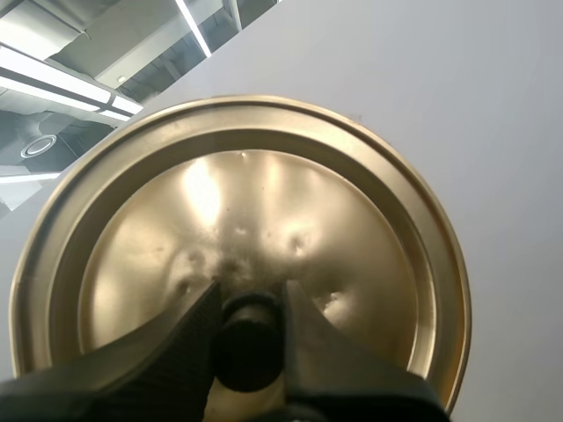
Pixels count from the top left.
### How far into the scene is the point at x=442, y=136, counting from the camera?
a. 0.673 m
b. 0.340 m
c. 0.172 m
b

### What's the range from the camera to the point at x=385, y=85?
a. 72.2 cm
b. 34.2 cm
b

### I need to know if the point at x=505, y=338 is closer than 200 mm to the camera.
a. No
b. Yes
a

